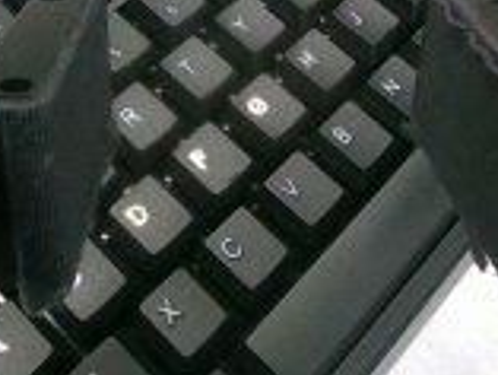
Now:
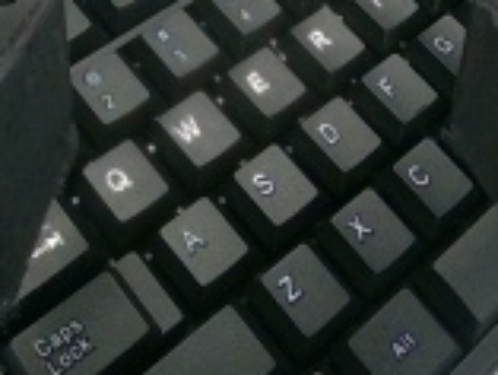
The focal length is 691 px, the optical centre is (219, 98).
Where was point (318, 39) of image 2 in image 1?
[129, 117]
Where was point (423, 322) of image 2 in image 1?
out of view
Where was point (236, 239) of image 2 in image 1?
[40, 341]
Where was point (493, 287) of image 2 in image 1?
[308, 356]
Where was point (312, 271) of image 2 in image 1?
[119, 365]
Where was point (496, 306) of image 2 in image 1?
out of view
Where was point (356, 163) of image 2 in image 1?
[166, 244]
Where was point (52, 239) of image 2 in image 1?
out of view
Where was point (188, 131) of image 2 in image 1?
out of view
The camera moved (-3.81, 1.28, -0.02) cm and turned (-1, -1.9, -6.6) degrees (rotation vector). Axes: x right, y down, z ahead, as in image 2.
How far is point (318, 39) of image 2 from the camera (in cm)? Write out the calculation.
In image 1: (129, 117)
Lens distortion: small
Corrected for the turn = (129, 117) rotated by (1, 1.9, 6.6) degrees = (151, 96)
Parallax in x = 151 - 318 = -167 px
Pixels from centre = 151 - 219 = -68 px
Depth = (focal length * move right - pixels from centre * move ahead) / parallax = (691 * (-3.81) - (-68) * (-0.02)) / (-167) = (-2632.71 - 1.36) / (-167) = -2634.07 / (-167) = 15.8 cm
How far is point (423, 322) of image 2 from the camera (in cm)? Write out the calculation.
In image 1: out of view, so can't triangulate
Depth: about 13.1 cm
